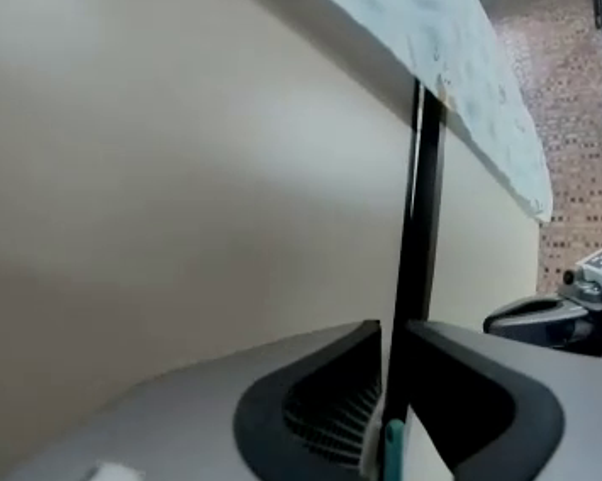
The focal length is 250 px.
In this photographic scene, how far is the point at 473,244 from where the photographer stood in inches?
13.01

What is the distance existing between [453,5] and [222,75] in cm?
36.6

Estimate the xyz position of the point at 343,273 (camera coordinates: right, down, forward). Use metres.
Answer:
(0.034, 0.028, 0.214)

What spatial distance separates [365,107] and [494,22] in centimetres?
416.7

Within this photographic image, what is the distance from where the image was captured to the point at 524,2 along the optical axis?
159.3 centimetres

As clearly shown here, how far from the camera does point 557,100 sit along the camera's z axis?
1474 millimetres

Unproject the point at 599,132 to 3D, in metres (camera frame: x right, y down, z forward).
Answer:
(2.684, -0.925, 1.148)

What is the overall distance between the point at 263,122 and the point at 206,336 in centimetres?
13.9

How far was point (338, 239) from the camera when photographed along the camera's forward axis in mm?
210

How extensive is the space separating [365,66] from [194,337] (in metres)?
0.263

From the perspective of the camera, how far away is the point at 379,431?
0.246 metres

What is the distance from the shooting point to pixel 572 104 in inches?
52.83

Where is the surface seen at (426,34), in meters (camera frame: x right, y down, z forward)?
(0.117, -0.217, 0.191)

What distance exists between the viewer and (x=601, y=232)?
1193 mm

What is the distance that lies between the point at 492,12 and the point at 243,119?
14.688 ft

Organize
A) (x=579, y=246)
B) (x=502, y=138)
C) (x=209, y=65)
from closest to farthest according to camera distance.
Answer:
1. (x=209, y=65)
2. (x=502, y=138)
3. (x=579, y=246)

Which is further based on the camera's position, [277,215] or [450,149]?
[450,149]

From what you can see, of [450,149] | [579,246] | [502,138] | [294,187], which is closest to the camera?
[294,187]

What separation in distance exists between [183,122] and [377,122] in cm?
17.4

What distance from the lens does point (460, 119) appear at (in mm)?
254

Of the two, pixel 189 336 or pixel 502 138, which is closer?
pixel 189 336

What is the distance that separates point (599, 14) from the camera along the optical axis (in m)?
0.756
